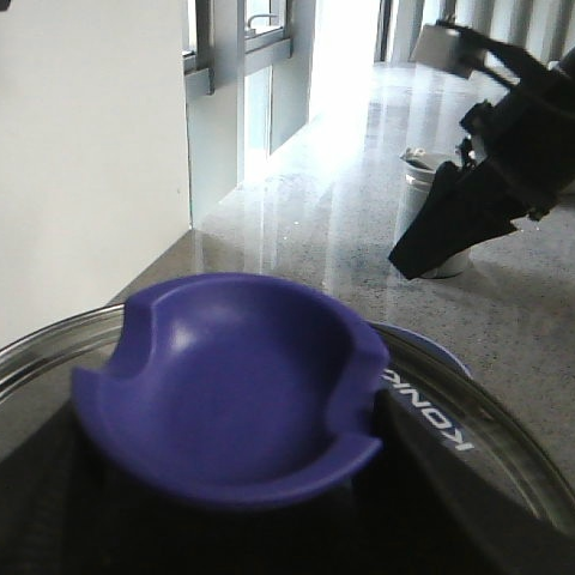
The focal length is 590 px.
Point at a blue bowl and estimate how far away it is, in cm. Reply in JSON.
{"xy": [230, 400], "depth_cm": 11.4}
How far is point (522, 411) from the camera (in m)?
0.479
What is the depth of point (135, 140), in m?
0.623
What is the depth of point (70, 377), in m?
0.104
